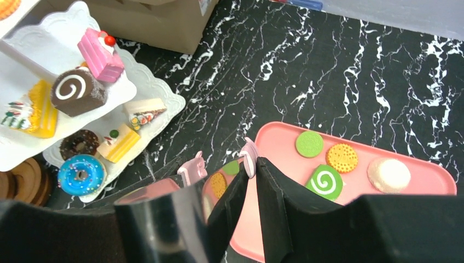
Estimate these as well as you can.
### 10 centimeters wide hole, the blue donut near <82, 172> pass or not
yes

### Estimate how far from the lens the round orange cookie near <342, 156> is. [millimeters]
I'd say 381 millimeters.

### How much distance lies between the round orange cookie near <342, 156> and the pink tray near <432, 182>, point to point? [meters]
They're about 0.139 meters apart.

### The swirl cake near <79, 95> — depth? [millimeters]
That's 296 millimeters.

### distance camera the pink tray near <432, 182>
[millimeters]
Somewhere near 363 millimeters.

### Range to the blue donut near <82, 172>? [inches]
15.2 inches, roughly.

